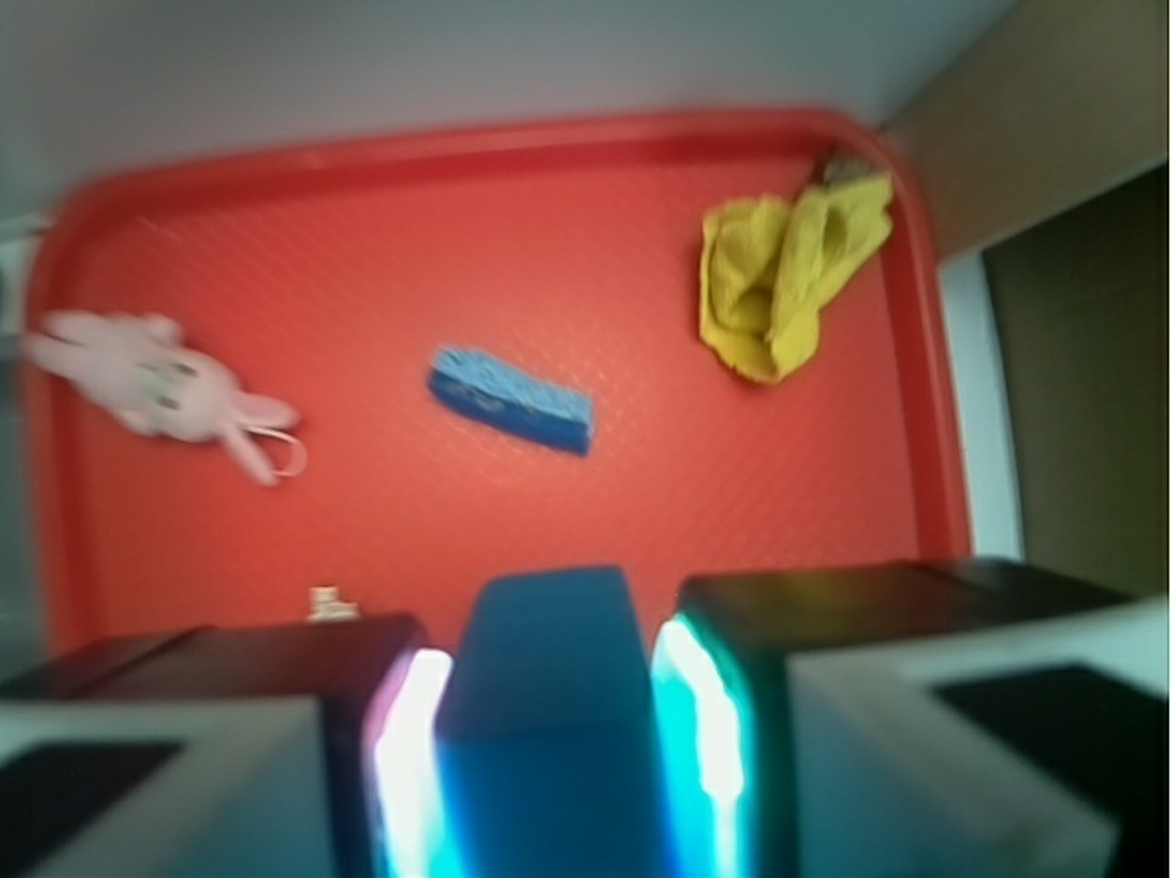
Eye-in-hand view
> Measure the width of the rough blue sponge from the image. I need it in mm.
27
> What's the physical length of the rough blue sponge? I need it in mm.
76
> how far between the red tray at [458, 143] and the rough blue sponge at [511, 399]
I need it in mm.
120
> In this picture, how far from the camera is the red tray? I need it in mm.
270
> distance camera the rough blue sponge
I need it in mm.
265
